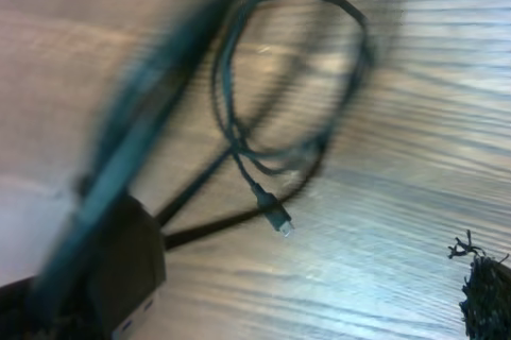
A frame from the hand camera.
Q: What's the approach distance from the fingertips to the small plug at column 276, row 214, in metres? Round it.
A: 0.14 metres.
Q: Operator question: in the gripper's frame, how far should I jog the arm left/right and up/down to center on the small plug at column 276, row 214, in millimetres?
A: 20 millimetres to the left, 81 millimetres down.
